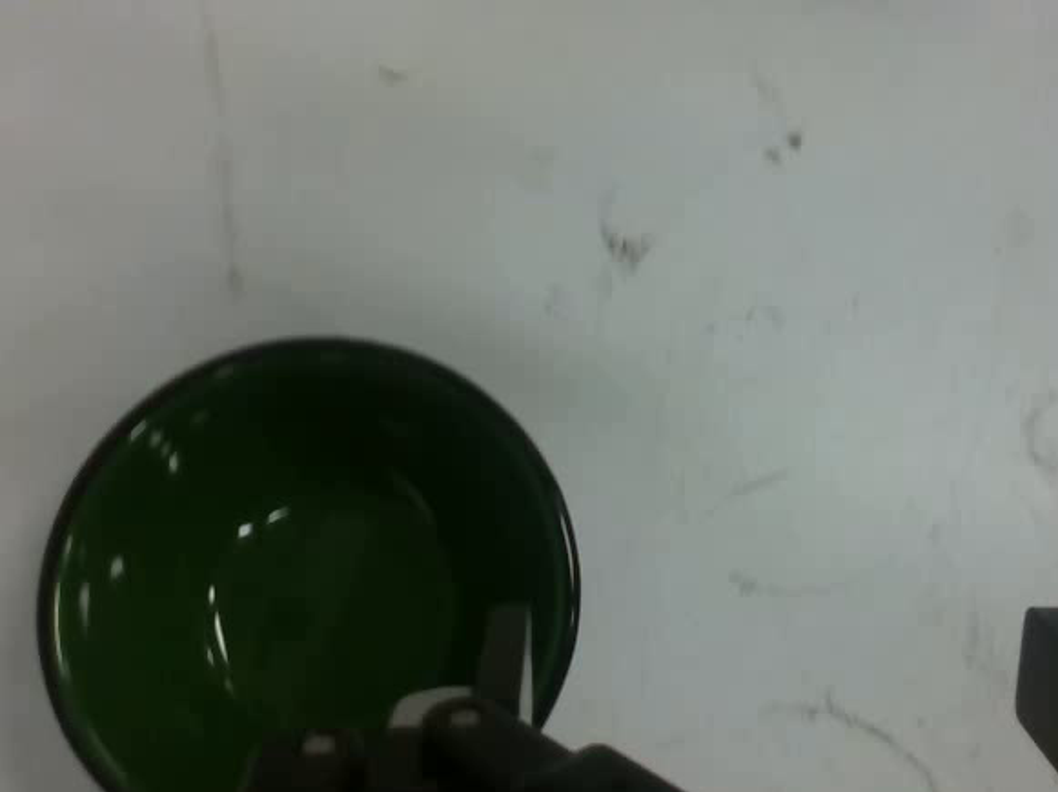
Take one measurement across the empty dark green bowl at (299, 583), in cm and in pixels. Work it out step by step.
True span ≈ 15.9 cm
Edges: (45, 678), (548, 470)
Span in the image = sqrt((548 - 45)^2 + (678 - 470)^2) = 544 px
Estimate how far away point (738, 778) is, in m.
0.377
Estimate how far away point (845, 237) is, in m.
0.435
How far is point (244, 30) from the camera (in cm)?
43.1
